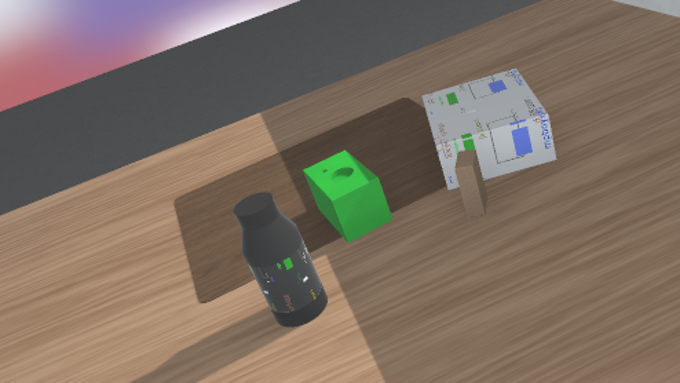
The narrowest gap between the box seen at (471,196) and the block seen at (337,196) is 7 centimetres.
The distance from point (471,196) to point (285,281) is 17 centimetres.
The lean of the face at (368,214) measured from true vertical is 0°.
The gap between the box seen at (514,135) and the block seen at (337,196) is 6 centimetres.
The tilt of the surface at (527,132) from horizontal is 90°.
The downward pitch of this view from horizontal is 28°.
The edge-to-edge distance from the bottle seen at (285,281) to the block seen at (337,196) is 6 centimetres.
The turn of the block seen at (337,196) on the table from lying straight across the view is 68°.
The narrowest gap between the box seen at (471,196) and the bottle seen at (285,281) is 14 centimetres.
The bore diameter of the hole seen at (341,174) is 2 centimetres.
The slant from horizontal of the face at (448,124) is 0°.
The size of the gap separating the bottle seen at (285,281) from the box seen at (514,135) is 15 centimetres.
